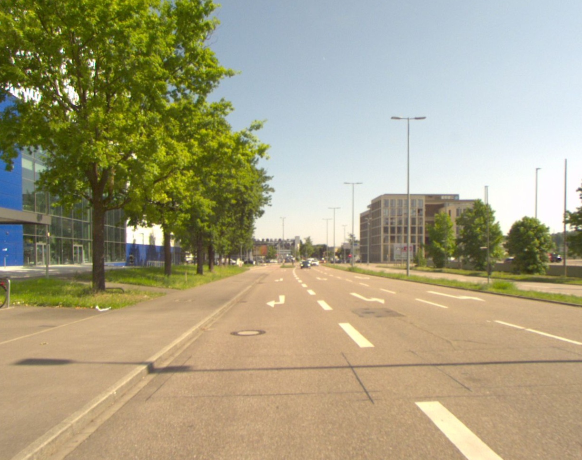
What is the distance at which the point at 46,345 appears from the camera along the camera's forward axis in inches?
310

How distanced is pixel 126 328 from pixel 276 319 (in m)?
4.30

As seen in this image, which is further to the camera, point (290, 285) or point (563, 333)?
point (290, 285)

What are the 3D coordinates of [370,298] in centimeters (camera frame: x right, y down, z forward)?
(322, 281, 1744)

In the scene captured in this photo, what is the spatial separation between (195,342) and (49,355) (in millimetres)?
2886

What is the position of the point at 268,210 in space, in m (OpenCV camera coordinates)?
(-2.58, -2.03, 47.88)

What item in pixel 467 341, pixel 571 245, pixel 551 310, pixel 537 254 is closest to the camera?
pixel 467 341

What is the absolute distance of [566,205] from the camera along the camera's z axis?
42.5 meters

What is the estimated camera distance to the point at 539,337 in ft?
28.1

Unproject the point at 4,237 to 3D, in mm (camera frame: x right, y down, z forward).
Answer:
(-24238, 707, 36012)

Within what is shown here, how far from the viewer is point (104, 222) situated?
56.5 ft

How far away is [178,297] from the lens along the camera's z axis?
18423 mm

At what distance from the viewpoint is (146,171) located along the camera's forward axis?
47.9ft

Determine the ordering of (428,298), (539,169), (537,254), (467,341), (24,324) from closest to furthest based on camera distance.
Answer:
1. (467,341)
2. (24,324)
3. (428,298)
4. (537,254)
5. (539,169)

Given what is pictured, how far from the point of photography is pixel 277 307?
51.1ft

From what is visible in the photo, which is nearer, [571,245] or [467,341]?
[467,341]

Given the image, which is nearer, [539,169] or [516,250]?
[516,250]

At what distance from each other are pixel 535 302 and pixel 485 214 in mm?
52351

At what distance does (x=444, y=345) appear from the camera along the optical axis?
26.3 ft

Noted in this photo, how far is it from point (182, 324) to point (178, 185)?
11.6m

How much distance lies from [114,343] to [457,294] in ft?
48.1

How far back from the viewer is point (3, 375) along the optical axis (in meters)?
5.82

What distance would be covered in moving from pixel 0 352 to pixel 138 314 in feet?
17.9
